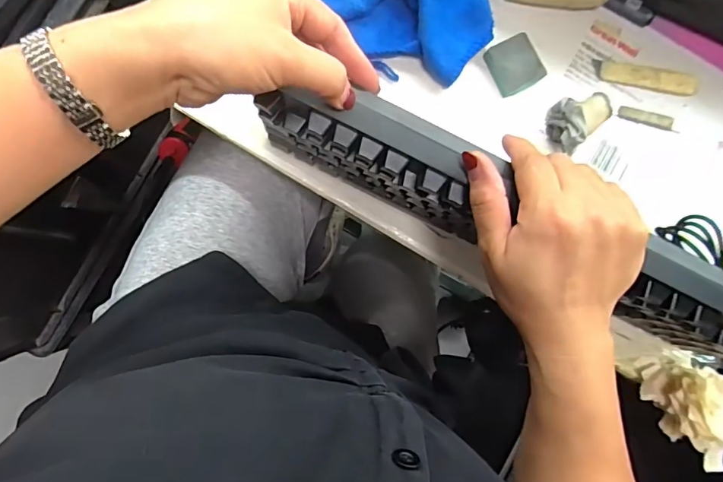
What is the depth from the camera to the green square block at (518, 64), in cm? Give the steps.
Edges: (502, 41), (526, 88)
True size across the view ≈ 5.0 cm
Apparent size = √((526 − 502)² + (88 − 41)²) = 53 px
Focal length ≈ 450 px
Distance from the camera = focal length × true size / apparent size = 450 × 5.0 / 53 = 42.5 cm
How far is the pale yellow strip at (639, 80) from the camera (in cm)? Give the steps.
Edges: (594, 68), (697, 87)
True size across the view ≈ 10.0 cm
Apparent size = √((697 − 594)² + (87 − 68)²) = 105 px
Distance from the camera = focal length × true size / apparent size = 450 × 10.0 / 105 = 42.9 cm
